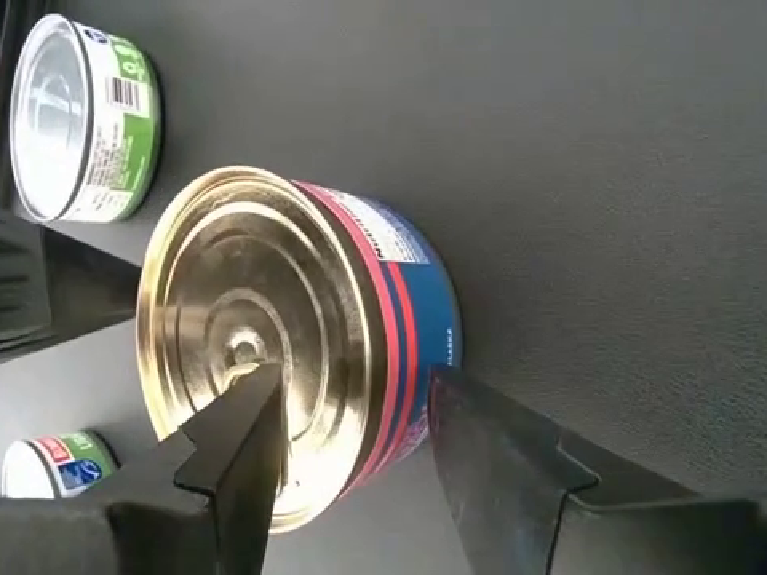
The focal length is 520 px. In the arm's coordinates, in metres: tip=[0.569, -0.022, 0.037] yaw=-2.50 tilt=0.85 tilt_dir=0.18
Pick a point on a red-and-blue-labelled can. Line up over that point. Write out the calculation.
Red-and-blue-labelled can: pixel (256, 304)
Going straight down, the gripper lands at: (363, 382)
Offset right in the picture ≈ -0.023 m
Offset up in the picture ≈ 0.016 m
Picture right, in the arm's axes = (cos(yaw), sin(yaw)) = (cos(-2.50), sin(-2.50)) = (-0.801, -0.598)
Picture up, in the arm's axes = (-sin(yaw), cos(yaw)) = (0.598, -0.801)
Move = offset right * picture right + offset up * picture up = -0.023 * (-0.801, -0.598) + 0.016 * (0.598, -0.801) = (0.028, 0.001) m
Goal = tip + move = (0.569, -0.022) + (0.028, 0.001) = (0.597, -0.021) m
Distance to move = sqrt(0.028^2 + 0.001^2) = 0.028 m
Already lined up (within 0.02 m)? 0.028 >= 0.02, so no
